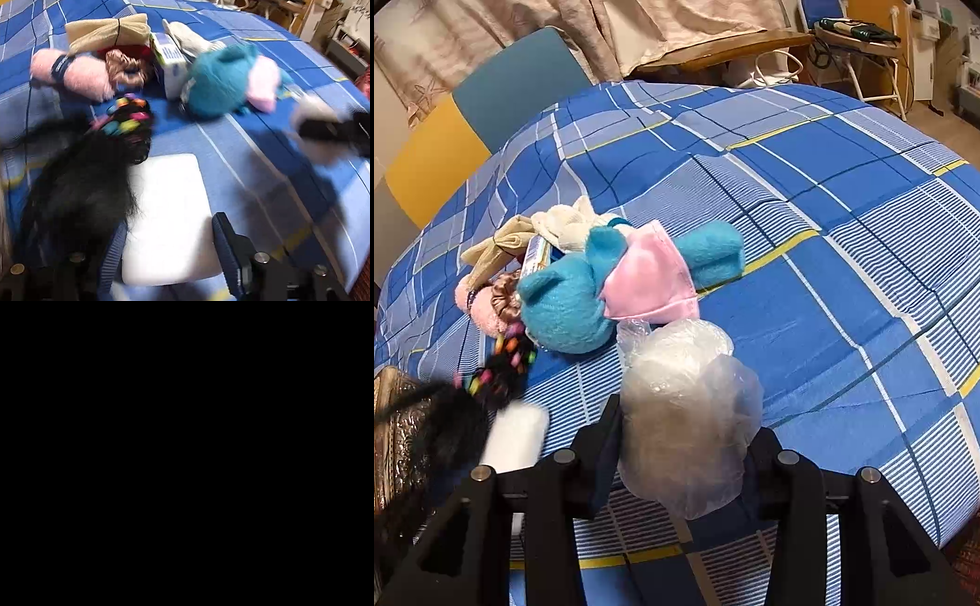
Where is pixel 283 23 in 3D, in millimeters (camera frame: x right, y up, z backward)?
(919, 1166, -1522)

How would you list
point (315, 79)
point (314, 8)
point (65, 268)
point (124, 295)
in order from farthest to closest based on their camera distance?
point (314, 8) > point (315, 79) > point (124, 295) > point (65, 268)

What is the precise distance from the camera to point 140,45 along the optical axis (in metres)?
0.23

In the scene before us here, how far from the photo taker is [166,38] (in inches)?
8.79

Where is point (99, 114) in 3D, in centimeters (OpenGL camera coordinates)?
(-9.0, 3.9, -20.7)

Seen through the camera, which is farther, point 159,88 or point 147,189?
point 159,88

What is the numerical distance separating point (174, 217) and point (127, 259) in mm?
37

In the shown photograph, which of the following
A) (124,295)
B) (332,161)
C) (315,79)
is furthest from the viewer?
(315,79)

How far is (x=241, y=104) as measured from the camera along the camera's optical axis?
0.24 meters

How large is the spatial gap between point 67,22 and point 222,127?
1.386ft

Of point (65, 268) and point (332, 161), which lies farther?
point (332, 161)

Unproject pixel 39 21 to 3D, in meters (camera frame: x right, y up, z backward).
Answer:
(-0.344, 0.323, -0.348)

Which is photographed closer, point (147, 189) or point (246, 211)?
point (147, 189)

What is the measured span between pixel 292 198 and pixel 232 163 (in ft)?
0.23

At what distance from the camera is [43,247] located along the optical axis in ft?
0.36

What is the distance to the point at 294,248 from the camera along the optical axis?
0.15 m

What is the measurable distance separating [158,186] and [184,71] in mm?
140

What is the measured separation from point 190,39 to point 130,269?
25.2 cm

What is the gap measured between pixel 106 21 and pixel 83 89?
92 mm

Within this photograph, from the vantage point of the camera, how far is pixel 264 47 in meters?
0.37

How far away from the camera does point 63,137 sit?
17.8 cm

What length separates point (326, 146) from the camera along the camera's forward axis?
0.15m

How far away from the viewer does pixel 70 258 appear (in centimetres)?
6.5
